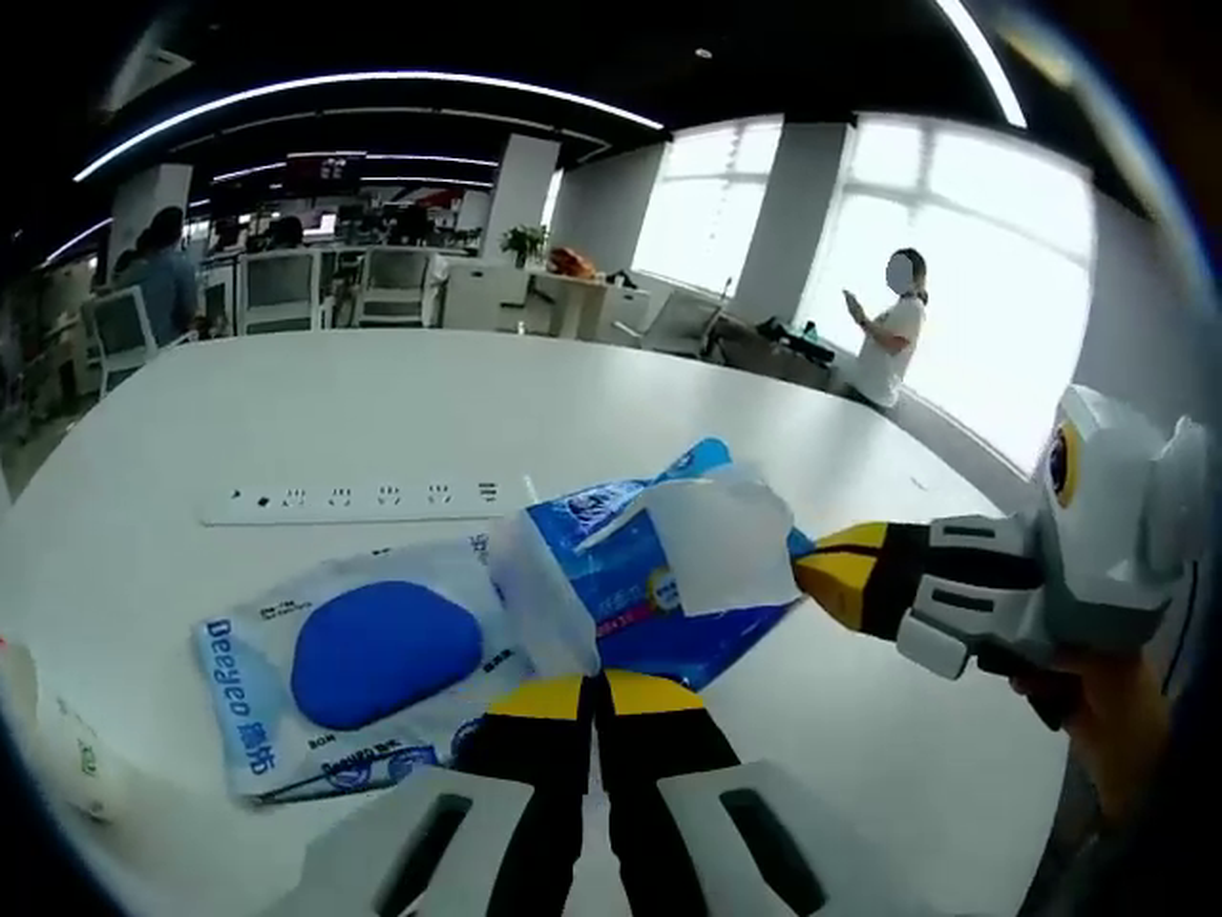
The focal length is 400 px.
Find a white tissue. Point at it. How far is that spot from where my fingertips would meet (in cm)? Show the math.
Where the fingertips would meet: pixel (598, 639), depth ≈ 12.4 cm
White tissue: pixel (722, 539), depth ≈ 13.1 cm
Forward = object depth - fingertip depth = 13.1 - 12.4 = 0.7 cm
Right of the fingertips ≈ 4.2 cm
Down from the fingertips ≈ -3.2 cm
Total distance = sqrt(forward^2 + right^2 + down^2) = sqrt(0.7^2 + 4.2^2 + (-3.2)^2) = 5.3 cm
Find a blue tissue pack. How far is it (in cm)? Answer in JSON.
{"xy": [640, 583], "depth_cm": 12.2}
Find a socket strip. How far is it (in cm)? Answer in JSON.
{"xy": [354, 499], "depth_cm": 28.0}
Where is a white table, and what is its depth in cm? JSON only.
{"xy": [382, 411], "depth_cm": 40.7}
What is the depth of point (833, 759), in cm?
18.2
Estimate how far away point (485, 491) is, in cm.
33.5
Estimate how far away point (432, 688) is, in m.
0.167
